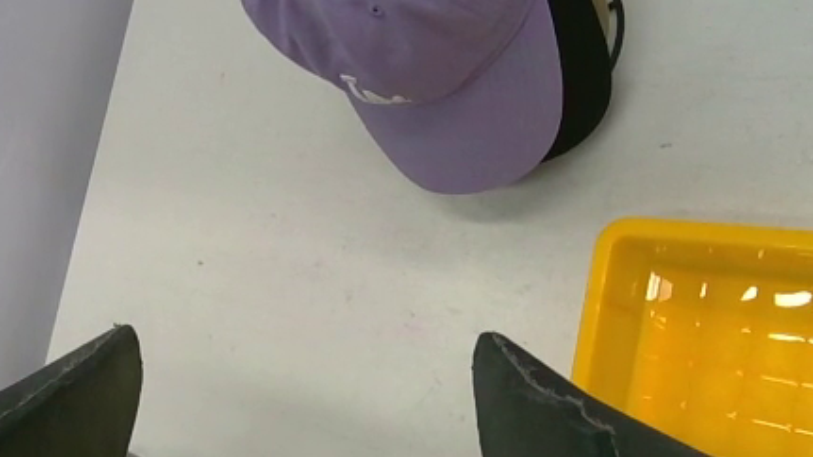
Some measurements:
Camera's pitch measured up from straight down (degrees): 37
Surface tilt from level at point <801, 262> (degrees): 82
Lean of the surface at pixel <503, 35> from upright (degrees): 2
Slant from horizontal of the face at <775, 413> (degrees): 1
